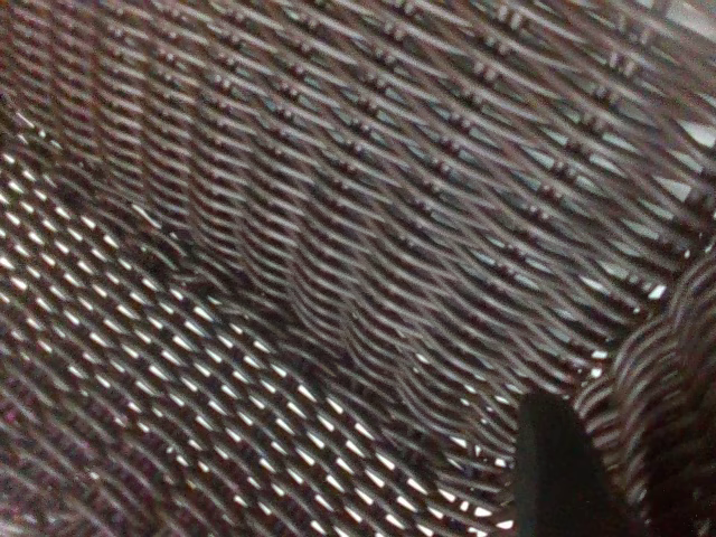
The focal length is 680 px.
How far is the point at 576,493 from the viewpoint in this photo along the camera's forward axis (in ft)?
0.300

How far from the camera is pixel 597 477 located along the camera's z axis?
96 mm

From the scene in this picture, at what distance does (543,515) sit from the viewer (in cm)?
8.7

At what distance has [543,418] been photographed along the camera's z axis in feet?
0.370

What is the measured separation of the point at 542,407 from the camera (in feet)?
0.384

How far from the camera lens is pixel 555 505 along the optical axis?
0.292ft

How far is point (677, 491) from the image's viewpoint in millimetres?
122
